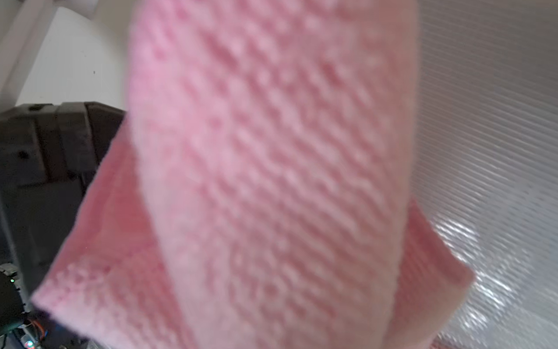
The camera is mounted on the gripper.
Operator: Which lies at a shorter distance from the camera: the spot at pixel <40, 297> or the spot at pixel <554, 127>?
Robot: the spot at pixel <40, 297>
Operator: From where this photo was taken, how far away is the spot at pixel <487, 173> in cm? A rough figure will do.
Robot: roughly 13 cm
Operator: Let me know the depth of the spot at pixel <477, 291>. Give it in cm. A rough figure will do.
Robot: roughly 14 cm
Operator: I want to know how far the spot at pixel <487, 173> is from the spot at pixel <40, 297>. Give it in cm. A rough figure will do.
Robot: roughly 17 cm
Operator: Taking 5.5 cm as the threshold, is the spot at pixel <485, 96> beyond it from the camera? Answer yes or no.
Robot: yes
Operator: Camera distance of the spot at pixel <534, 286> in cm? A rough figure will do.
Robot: roughly 13 cm
